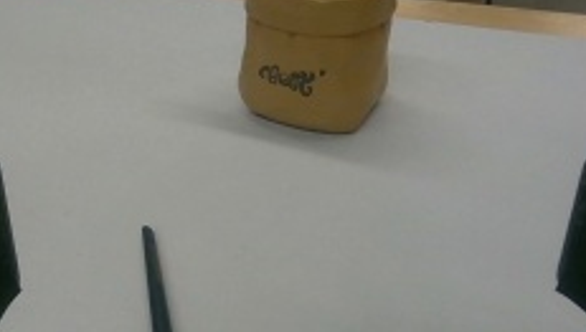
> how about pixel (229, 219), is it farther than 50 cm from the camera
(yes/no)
no
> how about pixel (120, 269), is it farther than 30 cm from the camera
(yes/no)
no
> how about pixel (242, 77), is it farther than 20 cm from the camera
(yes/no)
yes
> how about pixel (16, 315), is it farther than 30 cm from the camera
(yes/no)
no
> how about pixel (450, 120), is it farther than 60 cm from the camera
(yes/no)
no
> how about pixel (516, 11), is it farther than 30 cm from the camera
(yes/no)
yes
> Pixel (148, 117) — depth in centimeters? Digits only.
33.2
